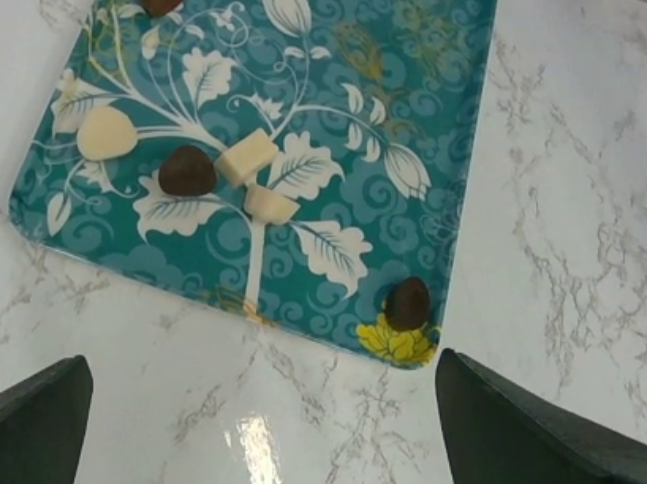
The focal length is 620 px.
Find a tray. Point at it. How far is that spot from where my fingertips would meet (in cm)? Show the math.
Where the fingertips would meet: pixel (259, 370), depth ≈ 14.9 cm
Tray: pixel (332, 30), depth ≈ 43.2 cm
Ahead = object depth - fingertip depth = 43.2 - 14.9 = 28.3 cm
Right of the fingertips ≈ 4.8 cm
Down from the fingertips ≈ -20.2 cm
Straight-line distance = √(ahead² + right² + down²) = √(28.3² + 4.8² + (-20.2)²) = 35.1 cm
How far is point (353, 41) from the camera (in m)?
0.436
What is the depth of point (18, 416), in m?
0.107
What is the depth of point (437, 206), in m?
0.427
